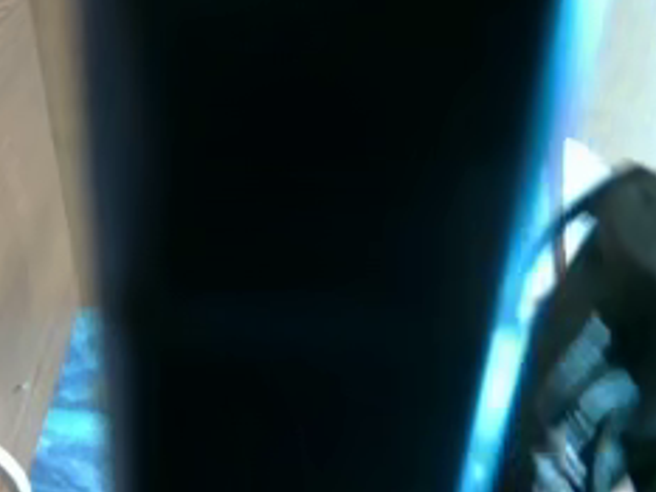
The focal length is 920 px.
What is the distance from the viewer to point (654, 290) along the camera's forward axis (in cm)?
25.7

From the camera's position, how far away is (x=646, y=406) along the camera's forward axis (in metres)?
0.267

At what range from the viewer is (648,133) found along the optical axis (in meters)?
1.001

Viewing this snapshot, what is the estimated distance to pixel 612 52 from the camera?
0.955m

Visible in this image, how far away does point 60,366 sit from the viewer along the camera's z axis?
900 millimetres

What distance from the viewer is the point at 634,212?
0.897ft

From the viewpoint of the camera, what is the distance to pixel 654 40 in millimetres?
954

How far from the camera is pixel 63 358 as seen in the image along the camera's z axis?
919mm

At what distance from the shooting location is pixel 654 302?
0.257 m
